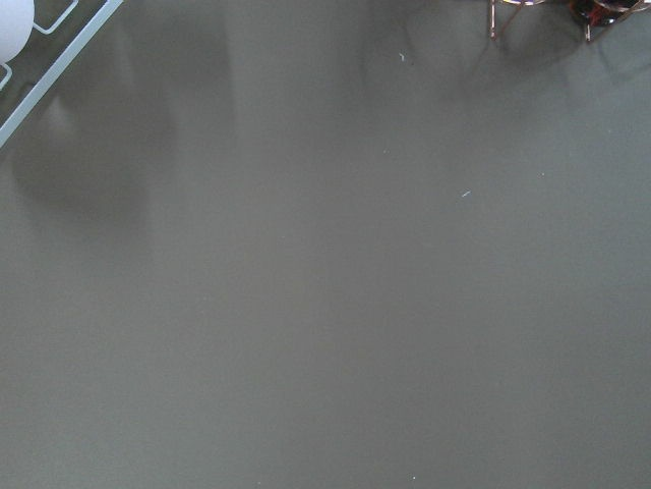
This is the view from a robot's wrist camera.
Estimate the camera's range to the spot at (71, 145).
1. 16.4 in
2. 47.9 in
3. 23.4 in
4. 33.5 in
1. 16.4 in
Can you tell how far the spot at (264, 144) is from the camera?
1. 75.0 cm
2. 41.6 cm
2. 41.6 cm
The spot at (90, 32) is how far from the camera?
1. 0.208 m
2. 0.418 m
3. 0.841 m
2. 0.418 m
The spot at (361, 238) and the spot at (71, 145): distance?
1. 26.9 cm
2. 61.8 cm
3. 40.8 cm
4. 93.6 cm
1. 26.9 cm
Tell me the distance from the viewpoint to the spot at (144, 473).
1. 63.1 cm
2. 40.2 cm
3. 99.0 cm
2. 40.2 cm
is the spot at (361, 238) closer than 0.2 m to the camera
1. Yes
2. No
2. No
